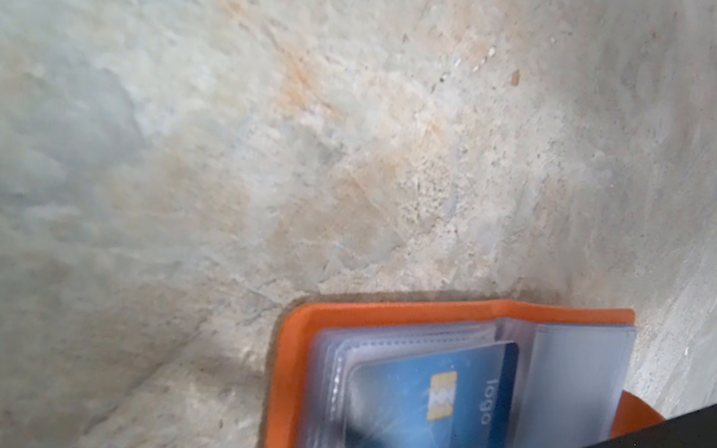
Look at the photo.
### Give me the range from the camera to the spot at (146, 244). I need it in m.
About 0.071 metres.

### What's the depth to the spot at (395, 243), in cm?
About 10.6 centimetres.

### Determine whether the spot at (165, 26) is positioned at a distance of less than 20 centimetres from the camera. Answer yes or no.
Yes.

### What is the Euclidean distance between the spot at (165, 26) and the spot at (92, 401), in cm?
About 5.6 centimetres.

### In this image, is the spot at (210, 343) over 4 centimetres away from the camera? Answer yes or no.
Yes.

